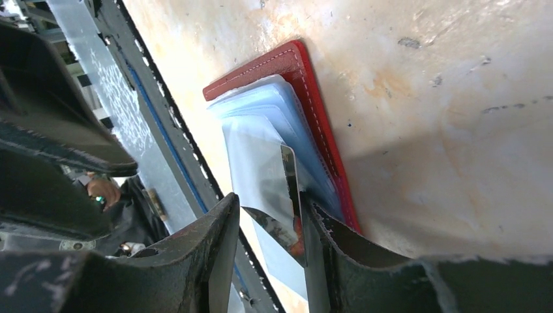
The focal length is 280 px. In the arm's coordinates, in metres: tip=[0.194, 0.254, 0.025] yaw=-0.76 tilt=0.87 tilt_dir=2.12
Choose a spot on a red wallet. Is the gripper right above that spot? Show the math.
Red wallet: pixel (285, 62)
Where the gripper would land: (269, 197)
Offset right in the picture ≈ -0.005 m (as if seen from straight overhead; perspective puts the point's pixel right of the landing spot)
Offset up in the picture ≈ 0.067 m
Picture right, in the arm's axes = (cos(yaw), sin(yaw)) = (cos(-0.76), sin(-0.76)) = (0.725, -0.689)
Picture up, in the arm's axes = (-sin(yaw), cos(yaw)) = (0.689, 0.725)
Move = offset right × picture right + offset up × picture up = -0.005 × (0.725, -0.689) + 0.067 × (0.689, 0.725) = (0.043, 0.052) m
Goal = tip + move = (0.194, 0.254) + (0.043, 0.052) = (0.237, 0.306) m
Distance to move = √(0.043² + 0.052²) = 0.067 m
Lined up (within 0.02 m)? 0.067 ≥ 0.02, so no
